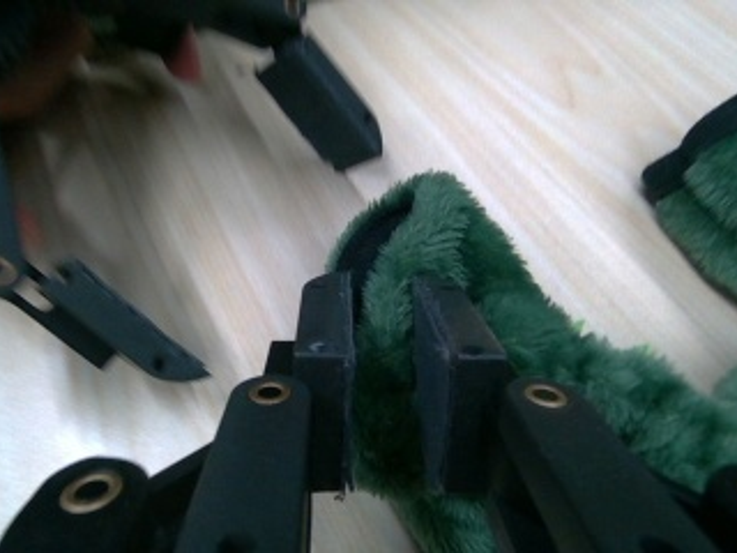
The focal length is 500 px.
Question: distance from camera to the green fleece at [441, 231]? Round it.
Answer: The depth is 9cm.

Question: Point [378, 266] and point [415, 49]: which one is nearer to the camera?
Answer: It's point [378, 266].

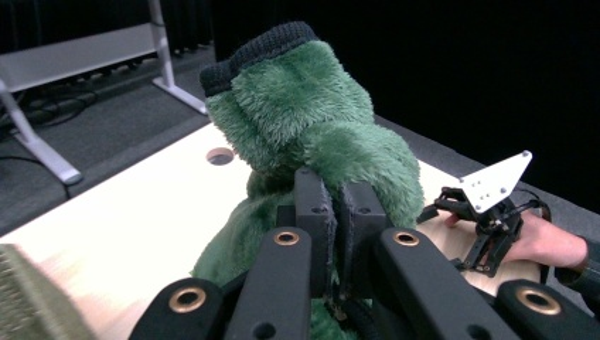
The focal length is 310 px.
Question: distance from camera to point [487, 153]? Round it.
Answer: The depth is 86cm.

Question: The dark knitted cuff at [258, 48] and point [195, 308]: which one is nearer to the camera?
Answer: It's point [195, 308].

